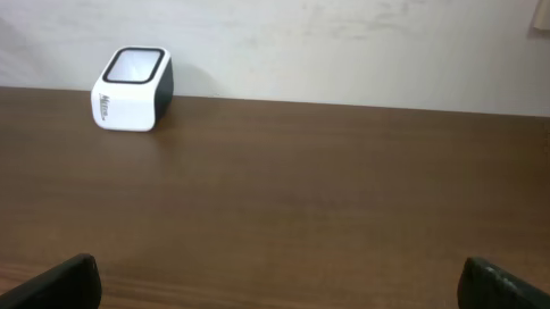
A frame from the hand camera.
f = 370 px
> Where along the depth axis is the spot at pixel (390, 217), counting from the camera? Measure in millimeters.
382 millimeters from the camera.
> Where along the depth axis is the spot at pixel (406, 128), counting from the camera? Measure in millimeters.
561 millimeters from the camera.
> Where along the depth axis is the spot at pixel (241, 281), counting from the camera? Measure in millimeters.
309 millimeters from the camera.
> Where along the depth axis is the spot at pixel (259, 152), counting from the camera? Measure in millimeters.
488 millimeters from the camera.
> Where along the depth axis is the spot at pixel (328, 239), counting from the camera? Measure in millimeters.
353 millimeters from the camera.
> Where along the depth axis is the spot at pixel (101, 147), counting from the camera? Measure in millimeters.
488 millimeters from the camera.
